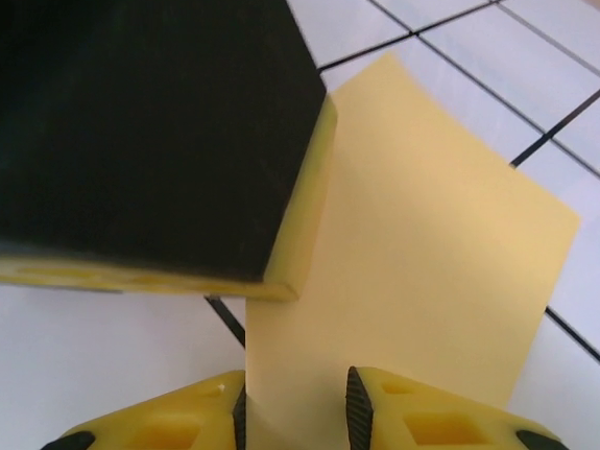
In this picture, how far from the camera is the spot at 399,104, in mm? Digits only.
203
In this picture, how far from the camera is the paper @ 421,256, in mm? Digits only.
150
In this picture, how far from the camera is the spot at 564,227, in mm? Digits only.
185
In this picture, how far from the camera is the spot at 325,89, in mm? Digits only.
70
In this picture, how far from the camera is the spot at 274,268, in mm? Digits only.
60
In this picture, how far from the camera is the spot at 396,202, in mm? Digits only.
161
